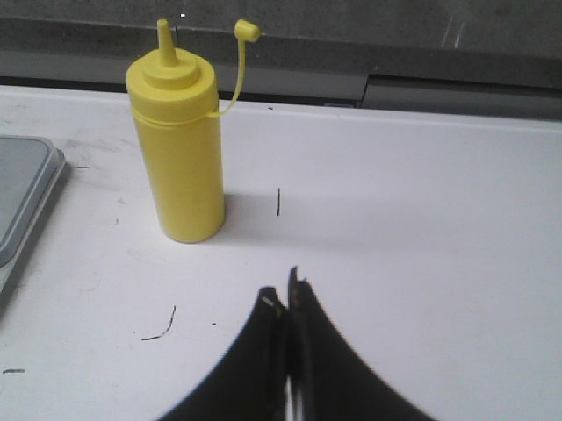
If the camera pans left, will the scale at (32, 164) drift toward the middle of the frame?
Yes.

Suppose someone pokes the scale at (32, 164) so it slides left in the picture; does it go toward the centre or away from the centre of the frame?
Away from the centre.

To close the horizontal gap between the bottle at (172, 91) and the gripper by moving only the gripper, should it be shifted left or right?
Left.

